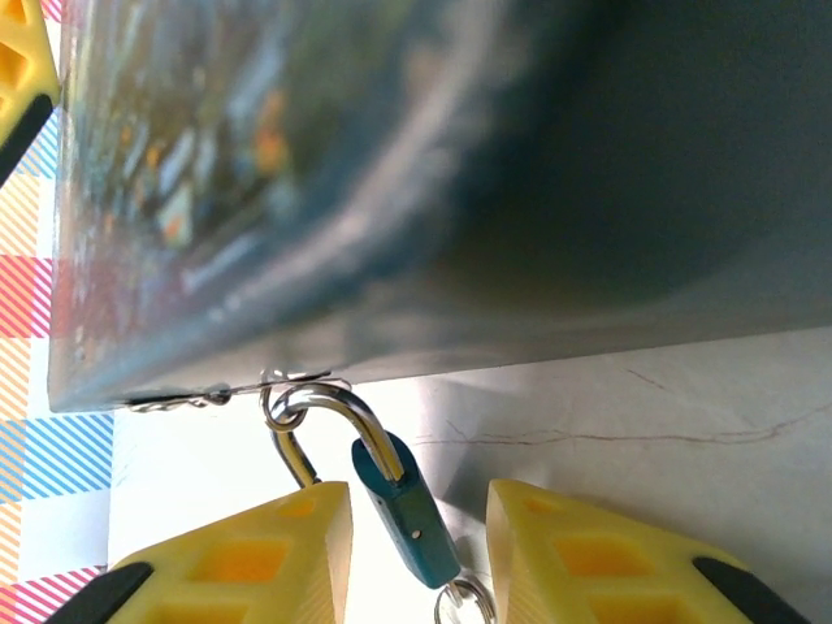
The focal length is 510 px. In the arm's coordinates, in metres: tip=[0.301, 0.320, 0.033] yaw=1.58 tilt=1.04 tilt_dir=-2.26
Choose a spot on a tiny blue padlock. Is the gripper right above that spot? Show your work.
Tiny blue padlock: pixel (406, 503)
Spot straight below the gripper: (418, 506)
Offset right in the picture ≈ -0.002 m
Offset up in the picture ≈ 0.000 m
Picture right, in the arm's axes = (cos(yaw), sin(yaw)) = (cos(1.58), sin(1.58)) = (-0.009, 1.000)
Picture up, in the arm's axes = (-sin(yaw), cos(yaw)) = (-1.000, -0.009)
Move = offset right × picture right + offset up × picture up = -0.002 × (-0.009, 1.000) + 0.000 × (-1.000, -0.009) = (0.000, -0.002) m
New position = tip + move = (0.301, 0.320) + (0.000, -0.002) = (0.301, 0.318) m
Length of the move = √(0.000² + (-0.002)²) = 0.002 m
Lined up (within 0.02 m)? 0.002 < 0.02, so yes
